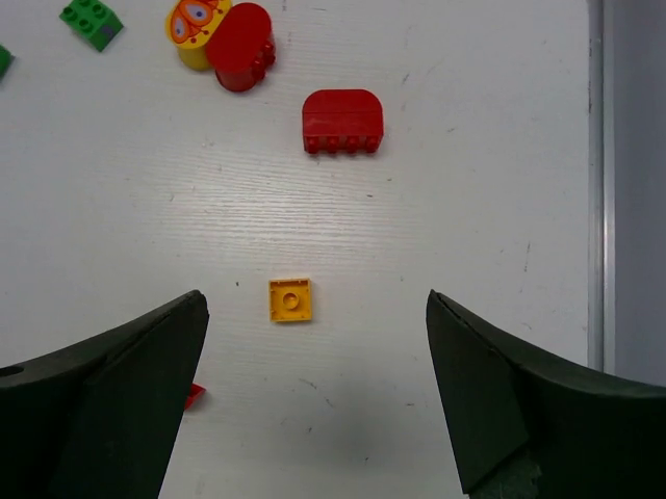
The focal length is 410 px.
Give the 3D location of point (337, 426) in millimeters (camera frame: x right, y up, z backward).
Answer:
(3, -137, -325)

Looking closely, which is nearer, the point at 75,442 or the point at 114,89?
the point at 75,442

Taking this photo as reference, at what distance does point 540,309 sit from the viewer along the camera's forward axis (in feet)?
1.114

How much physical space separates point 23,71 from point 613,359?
563 mm

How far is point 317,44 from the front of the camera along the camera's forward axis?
35.4 cm

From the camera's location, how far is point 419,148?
0.348 meters

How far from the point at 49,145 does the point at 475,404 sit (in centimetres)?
38.5

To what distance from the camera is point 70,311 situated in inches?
12.85

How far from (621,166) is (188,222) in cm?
38.5

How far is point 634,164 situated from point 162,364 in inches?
16.49

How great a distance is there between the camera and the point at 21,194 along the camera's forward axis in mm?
333

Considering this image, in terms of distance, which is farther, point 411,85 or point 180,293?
point 411,85

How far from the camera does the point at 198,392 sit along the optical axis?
318 mm

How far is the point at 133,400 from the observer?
9.6cm

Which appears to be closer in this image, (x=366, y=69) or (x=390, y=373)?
(x=390, y=373)

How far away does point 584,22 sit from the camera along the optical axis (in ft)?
1.199

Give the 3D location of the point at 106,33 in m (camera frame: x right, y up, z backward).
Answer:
(-0.191, 0.187, -0.339)
